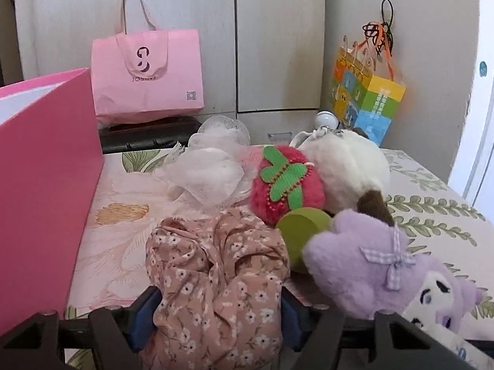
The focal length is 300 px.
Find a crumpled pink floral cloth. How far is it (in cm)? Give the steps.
Position in the image: (215, 282)
Opposite edges: (159, 289), (280, 294)
Size in pixels = √((280 − 159)² + (294 − 289)²) = 121 px
Physical size ≈ 5.4 cm
Depth = focal length × physical size ÷ size in pixels = 300 × 5.4 ÷ 121 = 13.4 cm
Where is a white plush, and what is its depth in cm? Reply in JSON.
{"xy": [355, 166], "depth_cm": 19.1}
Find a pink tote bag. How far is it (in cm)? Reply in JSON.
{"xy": [146, 70], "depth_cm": 73.5}
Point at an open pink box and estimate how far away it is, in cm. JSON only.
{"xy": [2, 218], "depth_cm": 9.7}
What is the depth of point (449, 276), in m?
0.127
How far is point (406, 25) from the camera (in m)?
0.516
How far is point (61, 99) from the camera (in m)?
0.171
